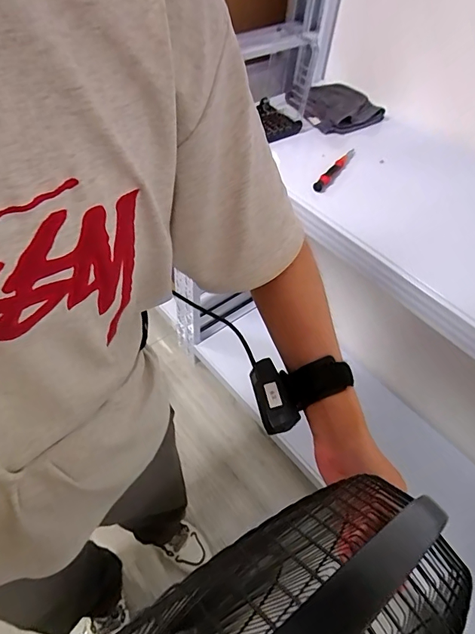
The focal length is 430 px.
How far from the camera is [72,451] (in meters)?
0.393

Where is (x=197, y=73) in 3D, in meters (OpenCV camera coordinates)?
(-0.025, -0.149, 0.263)

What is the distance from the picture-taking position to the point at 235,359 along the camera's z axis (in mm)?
1394

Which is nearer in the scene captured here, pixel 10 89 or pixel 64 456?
pixel 10 89

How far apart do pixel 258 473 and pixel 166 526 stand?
51.1 centimetres

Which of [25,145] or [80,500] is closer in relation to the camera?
[25,145]

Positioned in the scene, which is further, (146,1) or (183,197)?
(183,197)

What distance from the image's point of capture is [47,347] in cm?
26.8

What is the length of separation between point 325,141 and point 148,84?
72.8 centimetres

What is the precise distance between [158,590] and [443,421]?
1.029 metres

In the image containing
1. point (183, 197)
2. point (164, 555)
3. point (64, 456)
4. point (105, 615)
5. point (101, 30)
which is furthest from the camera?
point (164, 555)

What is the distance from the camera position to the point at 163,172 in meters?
0.289

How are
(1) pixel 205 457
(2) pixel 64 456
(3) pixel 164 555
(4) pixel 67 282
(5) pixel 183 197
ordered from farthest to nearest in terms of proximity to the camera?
(1) pixel 205 457 → (3) pixel 164 555 → (2) pixel 64 456 → (5) pixel 183 197 → (4) pixel 67 282

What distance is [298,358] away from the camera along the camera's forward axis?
0.438 meters

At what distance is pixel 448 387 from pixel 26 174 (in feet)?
4.945

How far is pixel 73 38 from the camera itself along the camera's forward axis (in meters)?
0.205

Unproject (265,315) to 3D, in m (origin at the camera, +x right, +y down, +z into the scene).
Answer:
(0.030, -0.001, 0.457)

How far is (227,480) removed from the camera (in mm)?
1328

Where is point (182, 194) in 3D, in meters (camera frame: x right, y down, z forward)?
(-0.041, -0.092, 0.321)

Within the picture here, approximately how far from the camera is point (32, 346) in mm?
258

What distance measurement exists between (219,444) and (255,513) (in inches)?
10.03

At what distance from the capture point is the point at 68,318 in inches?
10.42

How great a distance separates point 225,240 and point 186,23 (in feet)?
0.535
